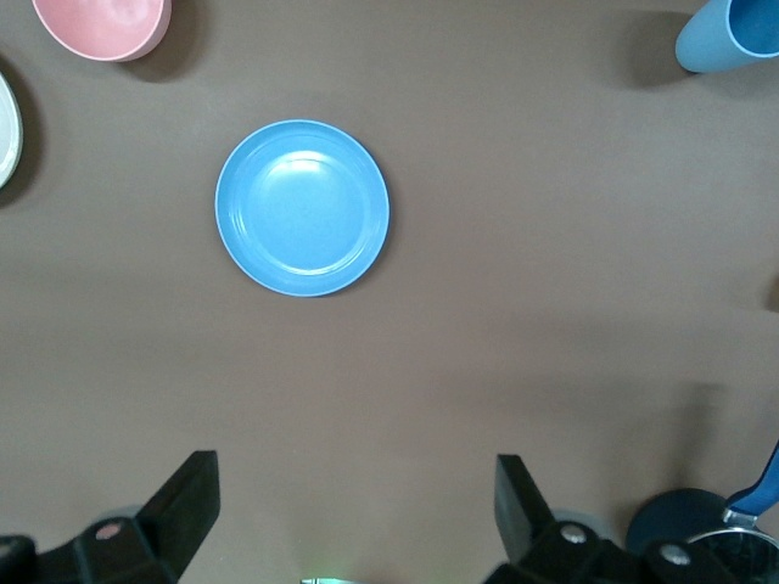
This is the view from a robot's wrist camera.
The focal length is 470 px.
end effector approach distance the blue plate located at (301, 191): 40.2 cm
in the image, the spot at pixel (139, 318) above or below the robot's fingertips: above
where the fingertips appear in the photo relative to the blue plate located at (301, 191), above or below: below
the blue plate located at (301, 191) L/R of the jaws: left
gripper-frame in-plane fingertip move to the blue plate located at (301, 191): 9.1 cm to the left, 13.3 cm up
